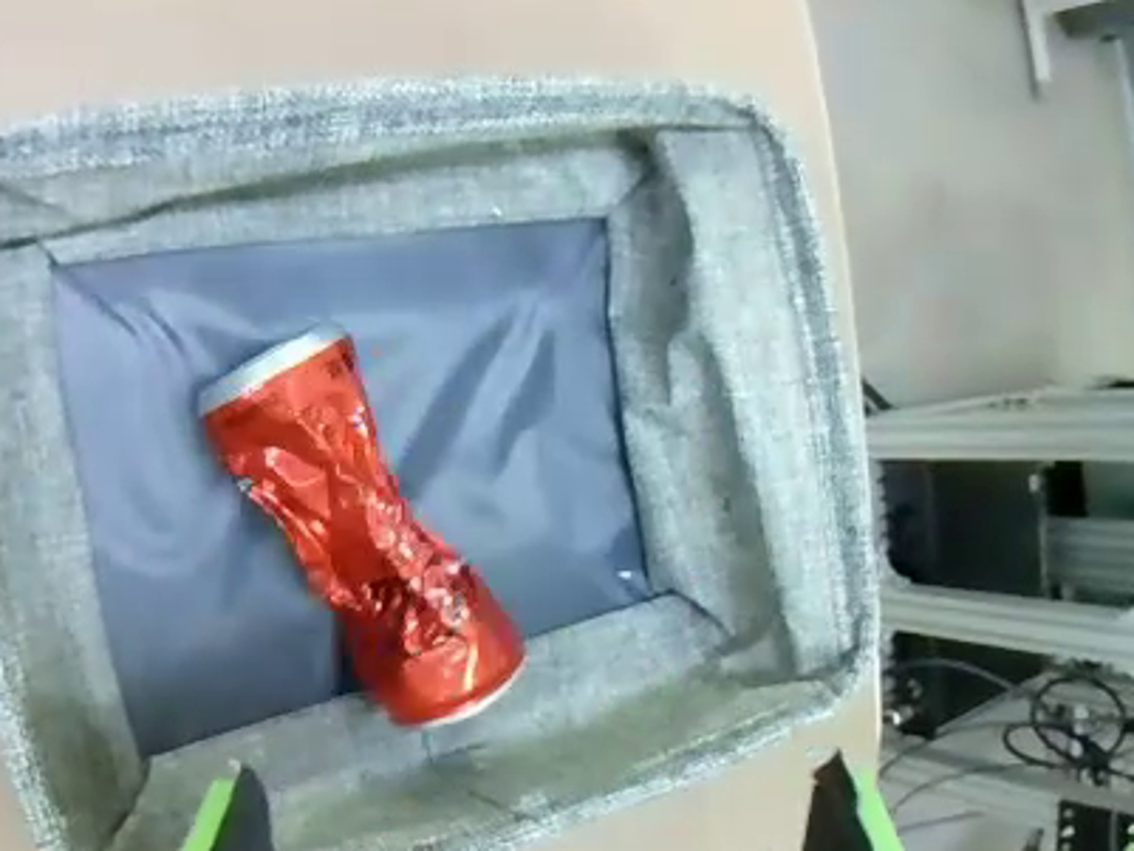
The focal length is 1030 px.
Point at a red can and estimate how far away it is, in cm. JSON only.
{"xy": [360, 527], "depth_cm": 29.8}
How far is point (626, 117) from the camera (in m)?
0.315
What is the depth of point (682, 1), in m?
0.408
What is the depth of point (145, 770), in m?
0.313
